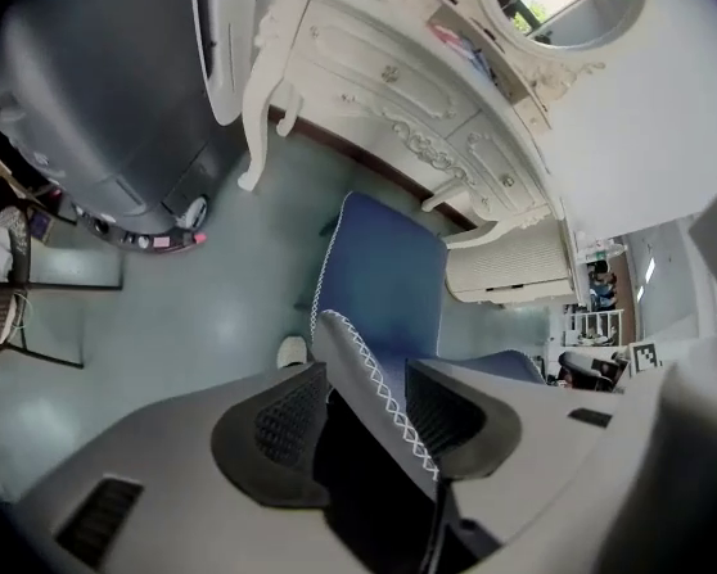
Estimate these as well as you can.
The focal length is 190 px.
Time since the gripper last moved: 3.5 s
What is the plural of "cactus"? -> Cacti or cactuses
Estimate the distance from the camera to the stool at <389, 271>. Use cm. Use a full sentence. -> Relative to the camera, the stool at <389, 271> sits at a depth of 48.6 cm.
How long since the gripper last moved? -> The gripper last moved 3.5 seconds ago.
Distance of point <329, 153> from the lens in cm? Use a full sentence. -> The z-distance from the camera to point <329, 153> is 91.3 cm.
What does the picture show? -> A wide-angle view from a gripper over a blue chair with white stitching, beside an ornate white dresser in a room with a greenish floor.
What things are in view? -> Blue chair, white dresser, round mirror, large dark grey object, black gripper fingers
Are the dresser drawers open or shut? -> Shut
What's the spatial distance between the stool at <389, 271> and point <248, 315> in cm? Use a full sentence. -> A straight line from the stool at <389, 271> to point <248, 315> would be 58.9 cm long.
